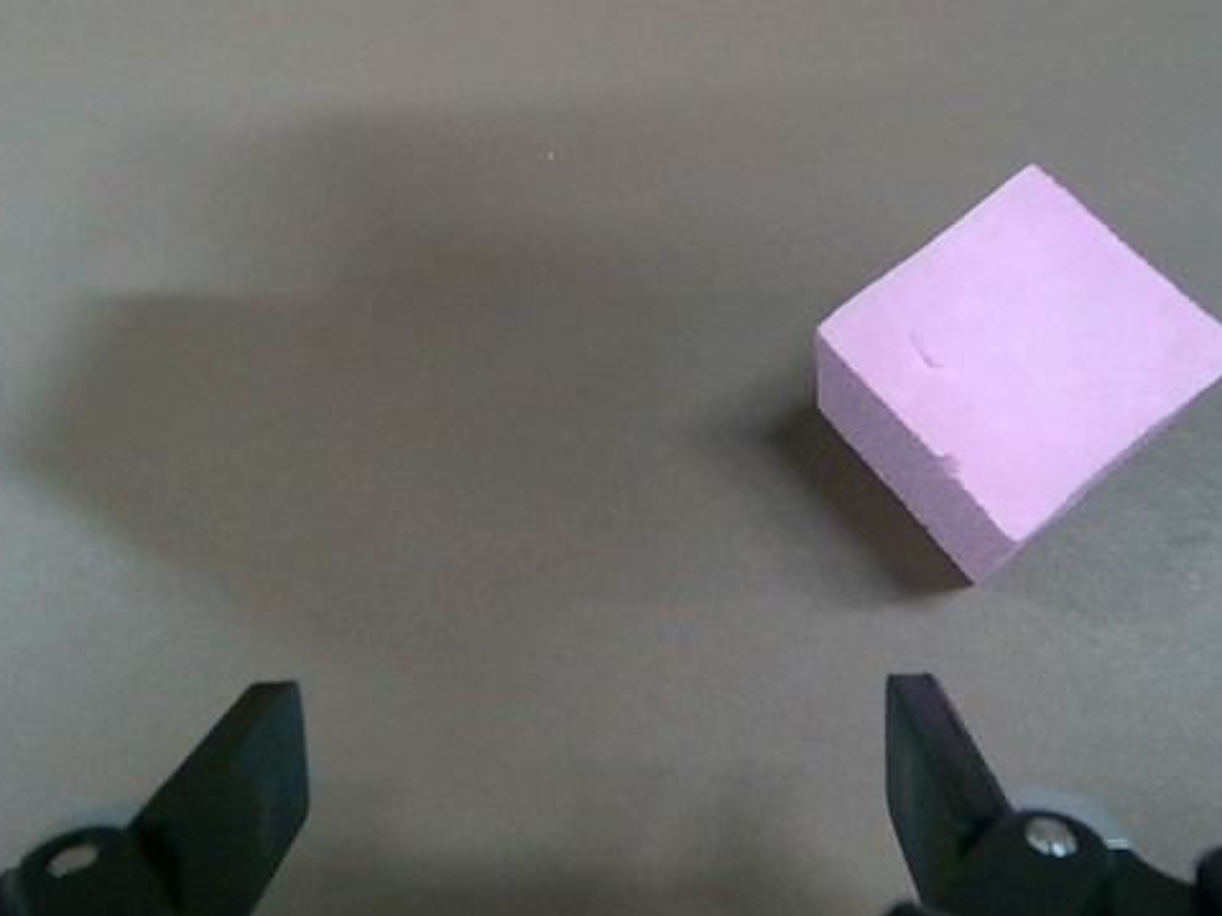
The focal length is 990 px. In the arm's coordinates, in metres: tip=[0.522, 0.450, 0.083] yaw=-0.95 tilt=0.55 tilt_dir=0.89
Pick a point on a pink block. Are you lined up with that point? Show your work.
Pink block: at (1001, 366)
Where the gripper would land: (675, 712)
Error right in the picture ~ 0.077 m
Error up in the picture ~ 0.063 m
Picture right, in the arm's axes = (cos(yaw), sin(yaw)) = (cos(-0.95), sin(-0.95)) = (0.582, -0.813)
Picture up, in the arm's axes = (-sin(yaw), cos(yaw)) = (0.813, 0.582)
Move = error right * picture right + error up * picture up = 0.077 * (0.582, -0.813) + 0.063 * (0.813, 0.582) = (0.096, -0.026) m
Goal = tip + move = (0.522, 0.450) + (0.096, -0.026) = (0.618, 0.424) m
Distance to move = sqrt(0.096**2 + (-0.026)**2) = 0.099 m
Lined up (within 0.02 m)? 0.099 >= 0.02, so no
